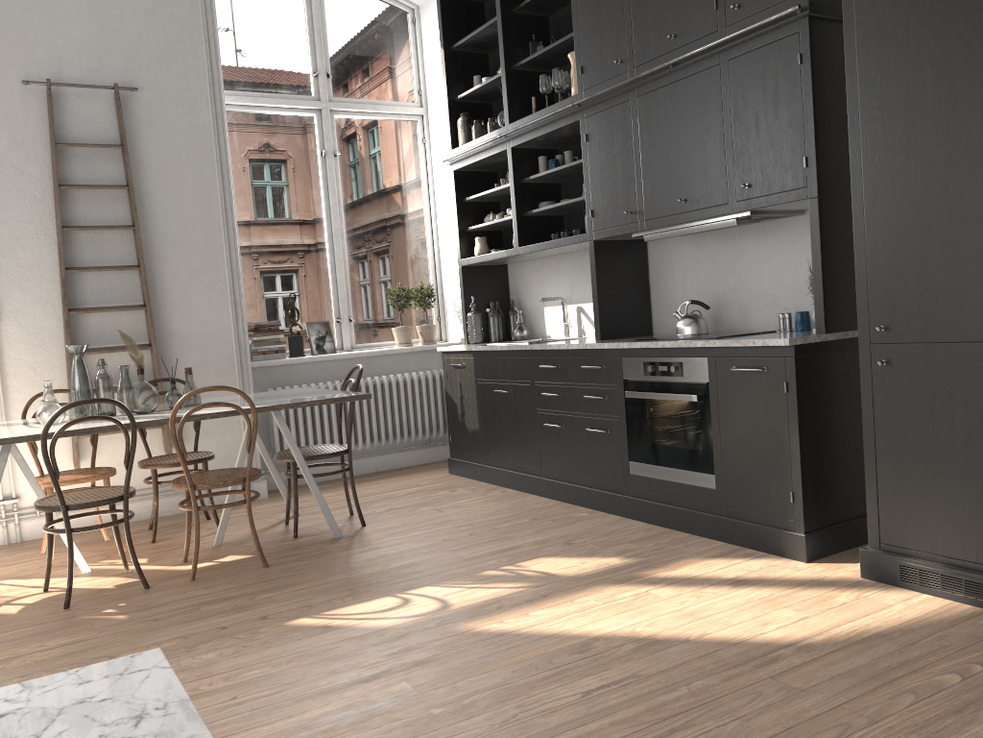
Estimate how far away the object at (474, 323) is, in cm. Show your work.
Opposite edges: (473, 296), (476, 343)
True span ≈ 35.0 cm
Span in the image = √((476 - 473)² + (343 - 296)²) = 47 px
Focal length ≈ 850 px
Depth = focal length · true span / span in the image = 850 · 35.0 / 47 = 633.0 cm
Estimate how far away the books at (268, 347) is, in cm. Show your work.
Opposite edges: (249, 346), (286, 346)
True span ≈ 27.4 cm
Span in the image = 286 - 249 = 37 px
Depth = focal length · true span / span in the image = 850 · 27.4 / 37 = 629.5 cm
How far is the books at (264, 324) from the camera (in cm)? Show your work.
Opposite edges: (248, 326), (281, 324)
True span ≈ 24.5 cm
Span in the image = √((281 - 248)² + (326 - 324)²) = 33 px
Depth = focal length · true span / span in the image = 850 · 24.5 / 33 = 631.1 cm
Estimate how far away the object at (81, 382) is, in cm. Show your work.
Opposite edges: (79, 344), (81, 417)
True span ≈ 38.3 cm
Span in the image = √((81 - 79)² + (417 - 344)²) = 73 px
Depth = focal length · true span / span in the image = 850 · 38.3 / 73 = 446.0 cm
